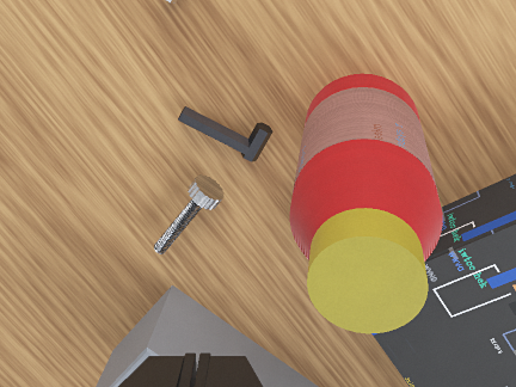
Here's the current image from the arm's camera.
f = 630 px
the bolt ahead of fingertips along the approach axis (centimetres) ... 14.5
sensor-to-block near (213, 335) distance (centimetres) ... 28.4
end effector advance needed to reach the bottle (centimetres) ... 5.8
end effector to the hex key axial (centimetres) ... 14.4
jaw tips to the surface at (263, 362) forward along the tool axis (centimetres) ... 17.1
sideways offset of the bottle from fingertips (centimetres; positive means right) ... 3.9
